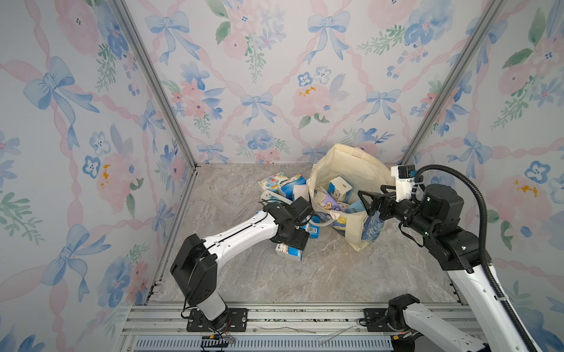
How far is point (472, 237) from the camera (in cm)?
44.4
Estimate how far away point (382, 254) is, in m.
0.914
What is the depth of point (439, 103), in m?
0.950
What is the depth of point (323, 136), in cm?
113.5
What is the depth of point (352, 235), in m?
0.842
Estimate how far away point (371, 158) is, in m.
0.865
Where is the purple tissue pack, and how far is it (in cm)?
(330, 203), 82.2 cm
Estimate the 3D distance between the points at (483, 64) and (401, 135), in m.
0.401
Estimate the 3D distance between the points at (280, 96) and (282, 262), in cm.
71.5
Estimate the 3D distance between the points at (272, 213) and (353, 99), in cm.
71.0
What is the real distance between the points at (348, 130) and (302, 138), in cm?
23.9
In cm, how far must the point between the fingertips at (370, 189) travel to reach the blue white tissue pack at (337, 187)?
32.4
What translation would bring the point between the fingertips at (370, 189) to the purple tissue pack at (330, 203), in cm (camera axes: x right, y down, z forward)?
-8.3, 5.5, 16.8
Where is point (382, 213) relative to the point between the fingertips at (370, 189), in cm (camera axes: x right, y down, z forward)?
-0.3, 6.2, -8.5
